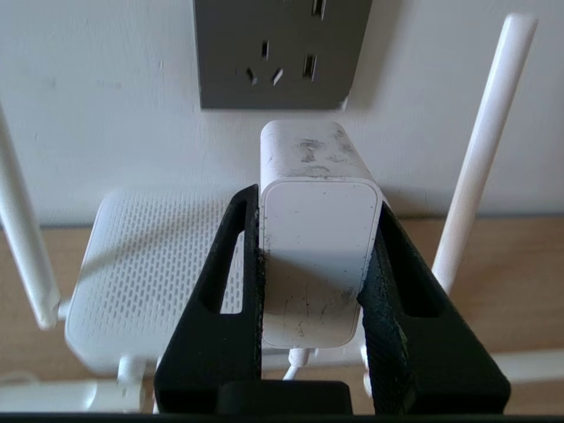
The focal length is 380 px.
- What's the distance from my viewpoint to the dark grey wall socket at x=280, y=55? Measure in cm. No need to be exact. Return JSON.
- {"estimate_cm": 21}
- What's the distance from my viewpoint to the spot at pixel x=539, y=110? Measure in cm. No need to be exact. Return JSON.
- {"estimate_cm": 27}
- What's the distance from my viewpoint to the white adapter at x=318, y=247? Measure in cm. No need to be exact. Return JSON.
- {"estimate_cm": 10}
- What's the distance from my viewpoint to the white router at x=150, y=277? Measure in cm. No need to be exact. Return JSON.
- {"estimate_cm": 22}
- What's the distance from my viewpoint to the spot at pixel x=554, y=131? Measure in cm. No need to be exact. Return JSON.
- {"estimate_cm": 29}
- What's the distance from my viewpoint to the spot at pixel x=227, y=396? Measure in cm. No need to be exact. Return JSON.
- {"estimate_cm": 6}
